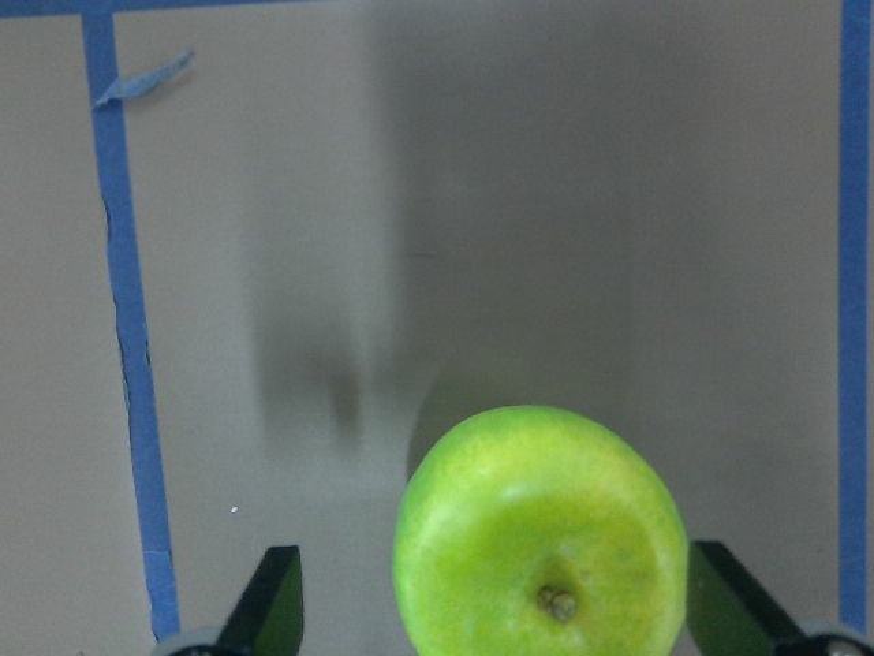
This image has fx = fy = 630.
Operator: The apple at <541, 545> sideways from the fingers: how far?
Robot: 13 millimeters right.
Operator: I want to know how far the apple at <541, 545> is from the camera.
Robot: 157 millimeters.
